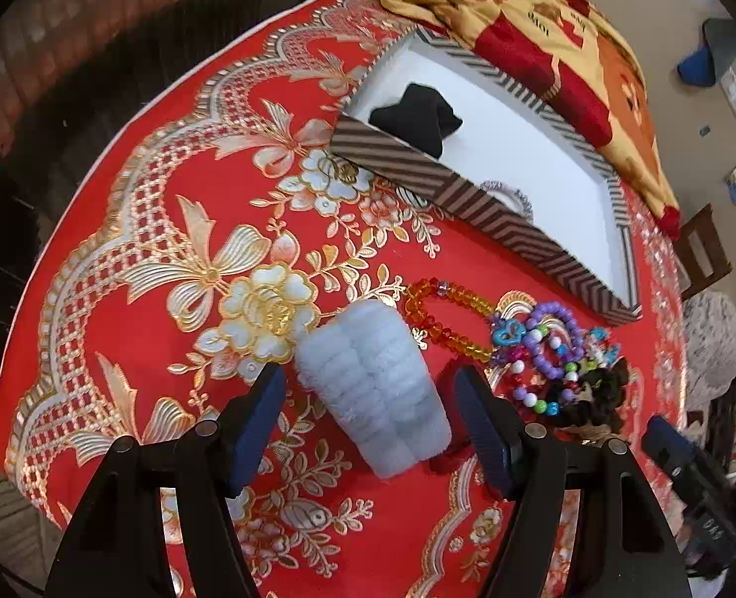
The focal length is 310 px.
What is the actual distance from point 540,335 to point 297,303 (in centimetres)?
15.8

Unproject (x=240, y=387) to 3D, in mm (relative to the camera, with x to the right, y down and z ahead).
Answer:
(-63, 44, 138)

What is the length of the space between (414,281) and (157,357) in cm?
15.2

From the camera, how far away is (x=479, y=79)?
273 millimetres

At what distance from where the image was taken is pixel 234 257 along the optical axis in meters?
0.154

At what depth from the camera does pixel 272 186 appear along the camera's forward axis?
17.1cm

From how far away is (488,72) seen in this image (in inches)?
10.31

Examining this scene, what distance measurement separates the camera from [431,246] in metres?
0.193

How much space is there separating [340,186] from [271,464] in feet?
0.544

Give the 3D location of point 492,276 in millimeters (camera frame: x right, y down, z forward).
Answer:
(88, -16, 204)

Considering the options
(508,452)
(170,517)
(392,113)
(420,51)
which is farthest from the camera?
(420,51)

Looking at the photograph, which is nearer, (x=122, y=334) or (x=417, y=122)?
(x=122, y=334)

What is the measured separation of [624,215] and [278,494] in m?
0.439

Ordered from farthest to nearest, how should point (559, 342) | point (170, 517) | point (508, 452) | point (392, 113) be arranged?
point (559, 342)
point (392, 113)
point (170, 517)
point (508, 452)

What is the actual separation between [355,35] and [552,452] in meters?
0.391

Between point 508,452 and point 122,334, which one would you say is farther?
point 122,334

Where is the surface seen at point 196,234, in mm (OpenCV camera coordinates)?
(-96, -36, 150)

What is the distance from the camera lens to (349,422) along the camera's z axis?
12.4 cm

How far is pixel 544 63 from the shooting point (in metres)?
0.305

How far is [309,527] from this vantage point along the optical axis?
0.127 meters

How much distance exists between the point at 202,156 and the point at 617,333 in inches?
16.19

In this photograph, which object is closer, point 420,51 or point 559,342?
point 559,342

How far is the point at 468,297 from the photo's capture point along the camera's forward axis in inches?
7.31
